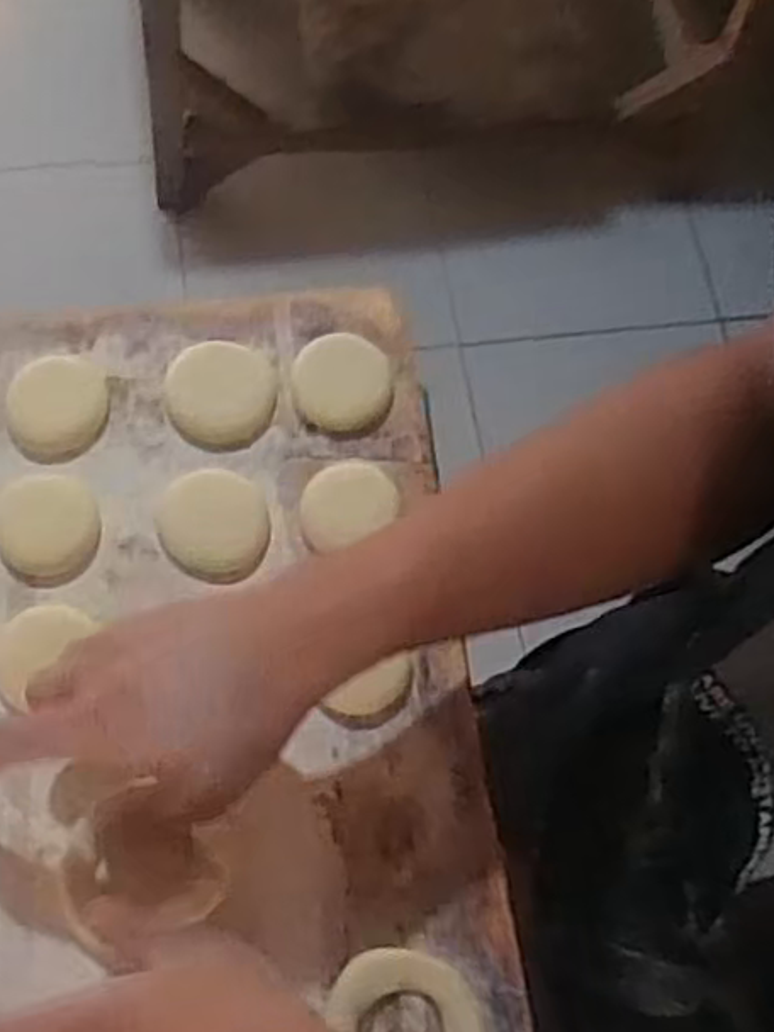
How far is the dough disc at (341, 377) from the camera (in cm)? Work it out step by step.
Edge pixels: (341, 331), (341, 436)
Actual size ~ 5.3 cm
Size in the image = 436 - 331 = 105 px
Focal length ~ 1100 px
Distance from the camera = focal length * actual size / size in the image = 1100 * 5.3 / 105 = 55.5 cm
